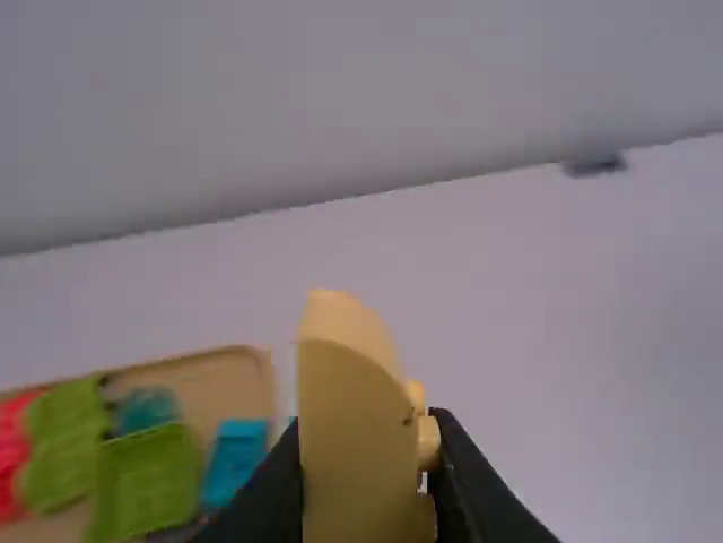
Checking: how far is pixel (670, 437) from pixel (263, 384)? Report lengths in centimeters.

about 30.2 centimeters

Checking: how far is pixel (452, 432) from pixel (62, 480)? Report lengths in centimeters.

about 34.0 centimeters

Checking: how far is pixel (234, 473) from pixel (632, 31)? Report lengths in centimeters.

about 49.6 centimeters

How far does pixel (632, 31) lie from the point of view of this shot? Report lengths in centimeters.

about 39.7 centimeters

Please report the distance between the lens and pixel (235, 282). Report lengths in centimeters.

about 42.9 centimeters

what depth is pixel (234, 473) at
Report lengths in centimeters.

about 29.7 centimeters

